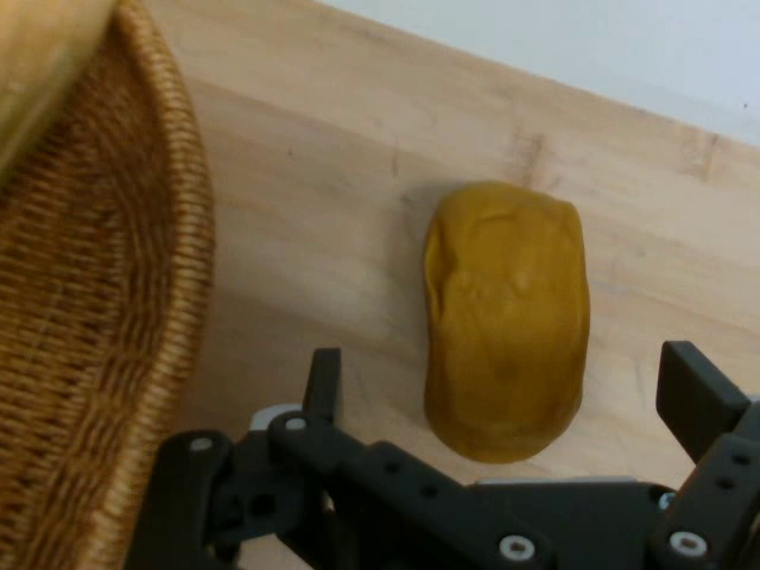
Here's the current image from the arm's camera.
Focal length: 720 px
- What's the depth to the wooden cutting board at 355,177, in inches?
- The depth is 11in.
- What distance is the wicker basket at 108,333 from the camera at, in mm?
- Estimated at 261mm.
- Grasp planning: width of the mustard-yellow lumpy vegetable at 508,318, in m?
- Maybe 0.05m.
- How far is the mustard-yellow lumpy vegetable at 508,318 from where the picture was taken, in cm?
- Roughly 24cm.
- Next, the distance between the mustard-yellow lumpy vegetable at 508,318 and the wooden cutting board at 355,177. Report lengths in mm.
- My estimate is 86mm.
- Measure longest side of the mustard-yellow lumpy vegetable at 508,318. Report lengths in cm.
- It's 10cm long.
